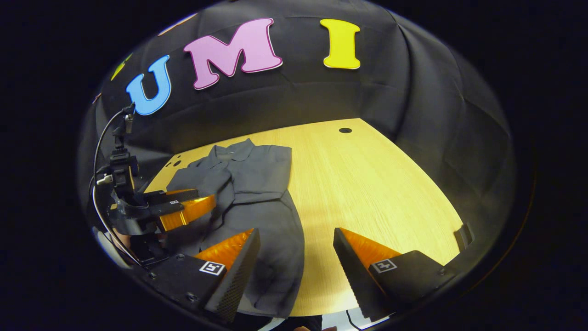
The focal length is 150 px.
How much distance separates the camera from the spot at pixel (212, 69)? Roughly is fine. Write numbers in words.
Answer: Thirty-seven centimetres
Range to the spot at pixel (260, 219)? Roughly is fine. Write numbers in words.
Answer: Twenty-eight centimetres
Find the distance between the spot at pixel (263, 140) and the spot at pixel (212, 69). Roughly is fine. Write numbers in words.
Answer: Forty-two centimetres
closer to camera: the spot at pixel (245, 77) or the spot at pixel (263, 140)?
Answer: The spot at pixel (245, 77)
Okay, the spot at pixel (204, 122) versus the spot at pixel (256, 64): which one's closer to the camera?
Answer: The spot at pixel (256, 64)
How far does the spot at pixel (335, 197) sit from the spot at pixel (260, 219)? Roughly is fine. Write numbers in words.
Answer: Seventeen centimetres
